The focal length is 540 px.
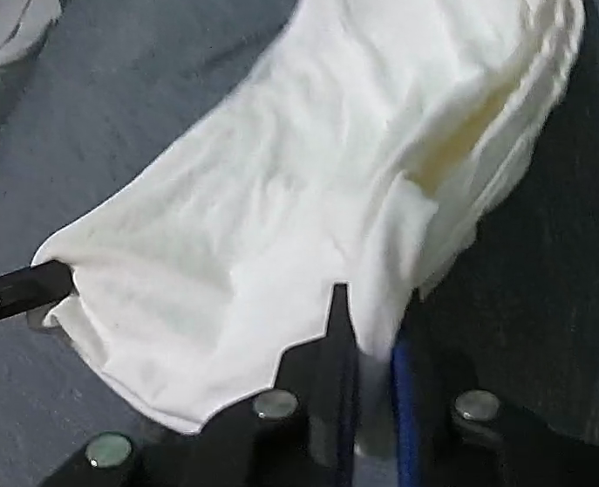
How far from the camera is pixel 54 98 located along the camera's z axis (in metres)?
0.835

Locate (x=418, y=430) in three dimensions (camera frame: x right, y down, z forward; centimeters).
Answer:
(1.8, 3.0, 8.1)

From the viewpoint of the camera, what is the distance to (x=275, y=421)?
0.083 meters

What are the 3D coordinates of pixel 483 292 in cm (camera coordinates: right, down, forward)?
(8.2, 2.4, 23.2)

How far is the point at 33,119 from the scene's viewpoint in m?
0.888

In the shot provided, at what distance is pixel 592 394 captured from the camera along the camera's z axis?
0.183 metres

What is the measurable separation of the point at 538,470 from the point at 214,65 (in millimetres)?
462

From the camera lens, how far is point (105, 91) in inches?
25.92

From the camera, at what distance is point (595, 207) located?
0.668ft

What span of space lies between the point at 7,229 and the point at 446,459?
2.759 ft

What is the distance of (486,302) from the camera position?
0.229 meters

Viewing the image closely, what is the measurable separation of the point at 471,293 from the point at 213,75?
32.6 cm

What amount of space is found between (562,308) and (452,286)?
0.056 m

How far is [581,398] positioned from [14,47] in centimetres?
129.3

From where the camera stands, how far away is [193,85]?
0.484 meters

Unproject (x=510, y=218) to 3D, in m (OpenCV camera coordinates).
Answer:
(0.096, -0.010, 0.233)

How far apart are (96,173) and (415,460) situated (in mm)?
568

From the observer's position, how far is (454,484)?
72mm
